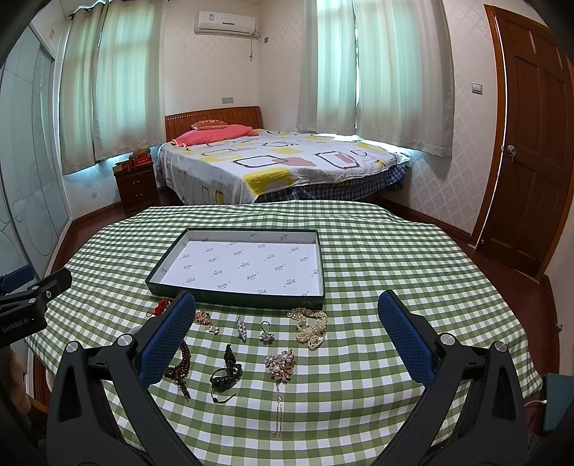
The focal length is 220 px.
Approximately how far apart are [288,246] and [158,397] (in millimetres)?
406

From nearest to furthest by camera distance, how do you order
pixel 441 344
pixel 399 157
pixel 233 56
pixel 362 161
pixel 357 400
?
1. pixel 441 344
2. pixel 357 400
3. pixel 362 161
4. pixel 399 157
5. pixel 233 56

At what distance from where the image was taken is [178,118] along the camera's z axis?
216.5cm

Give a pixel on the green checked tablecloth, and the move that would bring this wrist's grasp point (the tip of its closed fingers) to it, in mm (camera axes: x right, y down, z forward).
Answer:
(395, 258), offset (246, 26, 334)

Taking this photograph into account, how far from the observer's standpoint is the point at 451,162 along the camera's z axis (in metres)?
1.279

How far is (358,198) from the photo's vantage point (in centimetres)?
130.5

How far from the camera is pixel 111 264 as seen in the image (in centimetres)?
44.1

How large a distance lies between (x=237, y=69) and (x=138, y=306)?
317.5cm

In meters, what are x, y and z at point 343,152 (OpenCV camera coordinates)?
(0.361, -0.507, 1.339)

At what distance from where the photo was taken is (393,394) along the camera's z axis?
0.664 ft

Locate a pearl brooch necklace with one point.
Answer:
(280, 366)

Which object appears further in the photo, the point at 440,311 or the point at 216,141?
the point at 216,141

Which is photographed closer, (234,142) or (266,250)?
(266,250)

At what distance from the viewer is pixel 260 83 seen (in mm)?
2624

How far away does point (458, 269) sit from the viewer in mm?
408

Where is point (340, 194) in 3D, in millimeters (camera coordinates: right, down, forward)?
(286, -199, 1154)

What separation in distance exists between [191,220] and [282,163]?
515 mm

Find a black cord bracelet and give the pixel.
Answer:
(226, 373)

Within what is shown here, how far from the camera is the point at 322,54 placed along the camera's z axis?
163.6cm

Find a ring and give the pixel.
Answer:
(266, 330)

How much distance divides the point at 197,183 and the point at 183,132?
158.2cm

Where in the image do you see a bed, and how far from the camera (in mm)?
(287, 161), 1031 mm

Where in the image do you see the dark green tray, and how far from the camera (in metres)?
[237, 300], 0.344 metres
